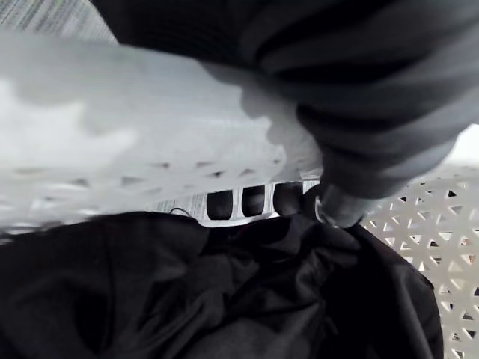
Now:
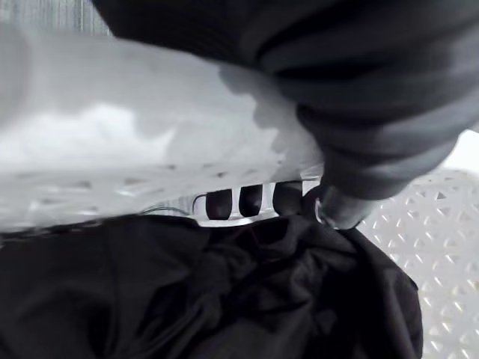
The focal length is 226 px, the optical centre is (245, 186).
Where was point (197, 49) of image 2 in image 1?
on the gripper
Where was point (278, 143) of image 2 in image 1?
moved
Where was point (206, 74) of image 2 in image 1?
moved
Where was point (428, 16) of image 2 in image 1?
on the gripper
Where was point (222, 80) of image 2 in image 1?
moved
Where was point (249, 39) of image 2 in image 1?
on the gripper
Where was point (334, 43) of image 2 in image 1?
on the gripper
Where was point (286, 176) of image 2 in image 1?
on the gripper
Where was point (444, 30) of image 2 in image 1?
on the gripper
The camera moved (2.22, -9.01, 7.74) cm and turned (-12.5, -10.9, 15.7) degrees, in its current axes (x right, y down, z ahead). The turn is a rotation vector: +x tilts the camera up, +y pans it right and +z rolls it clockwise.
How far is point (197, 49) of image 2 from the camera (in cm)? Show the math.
In image 1: it moves with the camera, so can't triangulate
Depth by eye ≈ 6.4 cm
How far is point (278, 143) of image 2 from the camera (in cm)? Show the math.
In image 1: it moved, so can't triangulate
Depth by eye ≈ 6.8 cm
